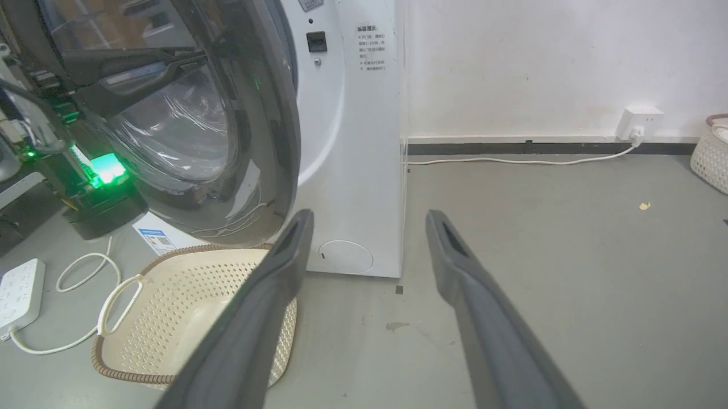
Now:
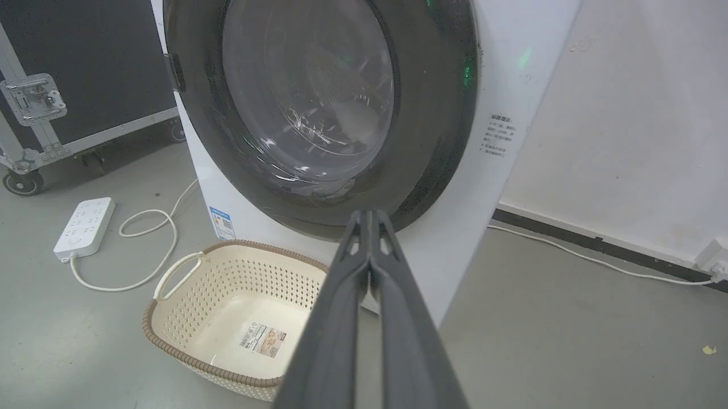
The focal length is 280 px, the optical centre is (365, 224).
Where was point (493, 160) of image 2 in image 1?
[377, 75]
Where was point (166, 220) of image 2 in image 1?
[104, 261]
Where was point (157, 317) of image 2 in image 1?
[109, 352]
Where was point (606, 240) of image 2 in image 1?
[535, 141]
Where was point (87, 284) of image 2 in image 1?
[38, 351]
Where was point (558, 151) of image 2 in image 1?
[466, 69]
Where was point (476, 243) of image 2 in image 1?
[397, 169]
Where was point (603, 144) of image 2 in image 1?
[503, 48]
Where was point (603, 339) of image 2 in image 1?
[554, 228]
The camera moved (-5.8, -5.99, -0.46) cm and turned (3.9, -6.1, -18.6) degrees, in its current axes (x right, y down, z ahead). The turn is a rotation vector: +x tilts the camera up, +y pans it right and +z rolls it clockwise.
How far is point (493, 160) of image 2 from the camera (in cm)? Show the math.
Match in image 1: (377, 75)
Lens distortion: small
Corrected for the turn = (377, 75) rotated by (-3.9, 6.1, 18.6) degrees = (449, 112)
Parallax in y = 112 - 160 = -48 px
Pixels from centre = 112 - 224 = -112 px
Depth = (focal length * move down - pixels from centre * move ahead) / parallax = (280 * (-5.99) - (-112) * (-0.46)) / (-48) = (-1677.2 - 51.52) / (-48) = -1728.72 / (-48) = 36.0 cm
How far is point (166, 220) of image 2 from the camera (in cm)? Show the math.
Match in image 1: (104, 261)
Lens distortion: too large to triangulate
Depth ≈ 87.3 cm
